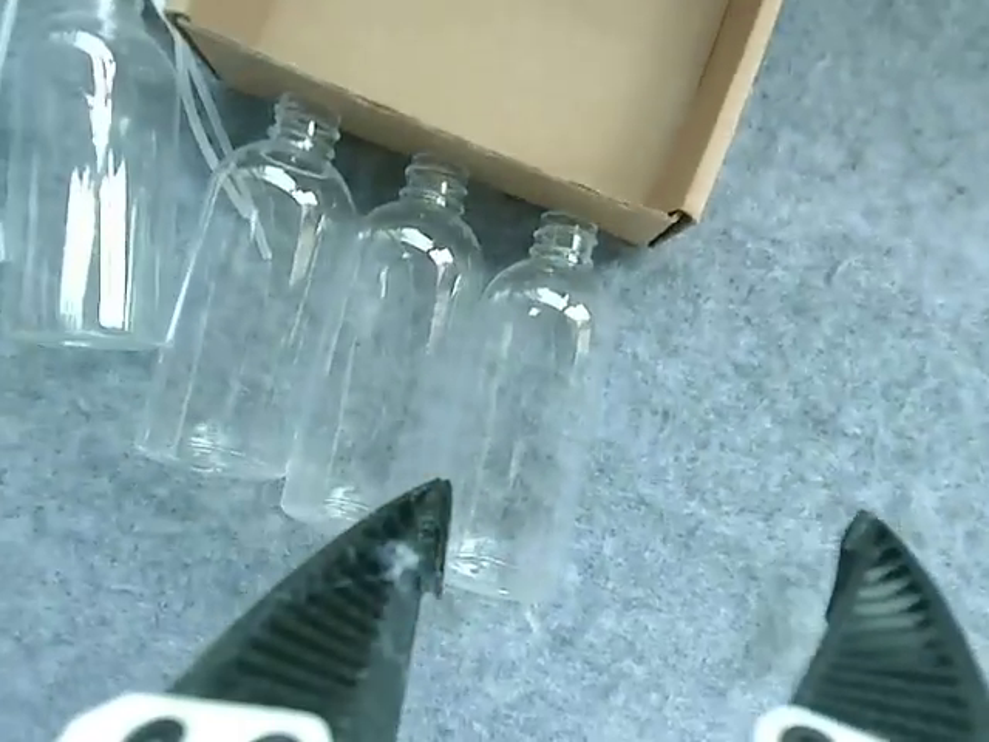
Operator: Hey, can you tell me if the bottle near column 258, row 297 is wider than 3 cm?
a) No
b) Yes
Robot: b)
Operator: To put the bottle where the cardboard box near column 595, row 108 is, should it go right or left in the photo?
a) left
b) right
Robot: b)
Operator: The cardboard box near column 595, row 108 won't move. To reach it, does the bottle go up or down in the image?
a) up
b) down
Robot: a)
